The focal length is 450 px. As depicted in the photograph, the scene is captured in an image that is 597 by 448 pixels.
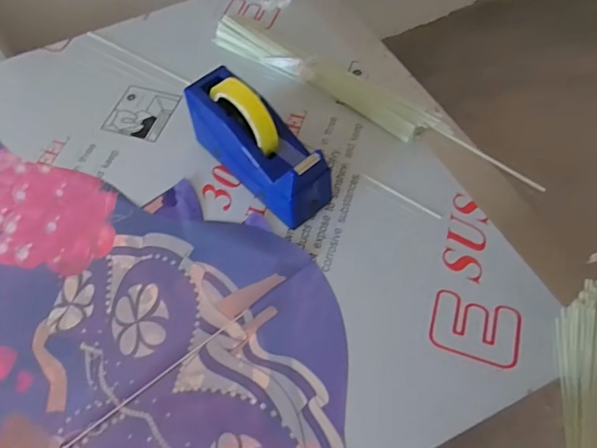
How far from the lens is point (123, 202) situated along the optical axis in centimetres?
58.5

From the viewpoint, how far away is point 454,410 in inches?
18.31

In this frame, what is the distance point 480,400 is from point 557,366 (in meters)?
0.086

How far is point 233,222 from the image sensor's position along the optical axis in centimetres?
56.4

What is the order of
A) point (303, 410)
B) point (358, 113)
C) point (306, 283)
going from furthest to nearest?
point (358, 113)
point (306, 283)
point (303, 410)

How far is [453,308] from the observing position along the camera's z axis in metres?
0.500

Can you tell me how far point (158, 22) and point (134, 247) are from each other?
1.473 ft

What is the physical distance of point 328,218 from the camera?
56.5 cm

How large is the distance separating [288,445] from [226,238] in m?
0.247

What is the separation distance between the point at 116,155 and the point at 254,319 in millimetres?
320

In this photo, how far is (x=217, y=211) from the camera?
0.572m

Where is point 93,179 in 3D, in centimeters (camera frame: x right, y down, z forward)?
(-28.3, -6.0, 61.0)

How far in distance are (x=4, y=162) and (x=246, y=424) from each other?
500 mm

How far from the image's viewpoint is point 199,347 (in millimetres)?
477

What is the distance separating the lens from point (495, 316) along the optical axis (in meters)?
0.495

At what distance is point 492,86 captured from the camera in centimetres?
121.7

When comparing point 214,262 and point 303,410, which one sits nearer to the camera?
point 303,410

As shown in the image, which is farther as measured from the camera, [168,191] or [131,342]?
[168,191]

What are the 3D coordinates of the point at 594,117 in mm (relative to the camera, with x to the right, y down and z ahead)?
(668, -240, 1037)

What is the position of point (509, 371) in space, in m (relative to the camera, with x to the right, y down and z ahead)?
(0.223, 0.155, 0.469)

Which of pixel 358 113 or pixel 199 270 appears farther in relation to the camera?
pixel 358 113

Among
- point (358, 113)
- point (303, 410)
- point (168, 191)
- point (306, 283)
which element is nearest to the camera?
point (303, 410)

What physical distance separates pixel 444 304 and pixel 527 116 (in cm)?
80.3
